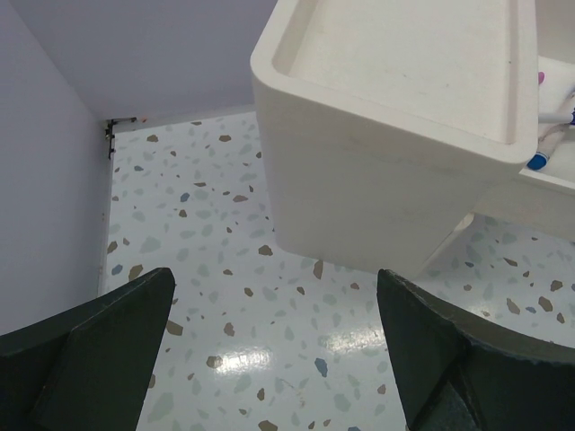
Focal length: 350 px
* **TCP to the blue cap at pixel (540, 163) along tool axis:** 16.4 centimeters
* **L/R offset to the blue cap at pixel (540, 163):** 23.3 centimeters to the right
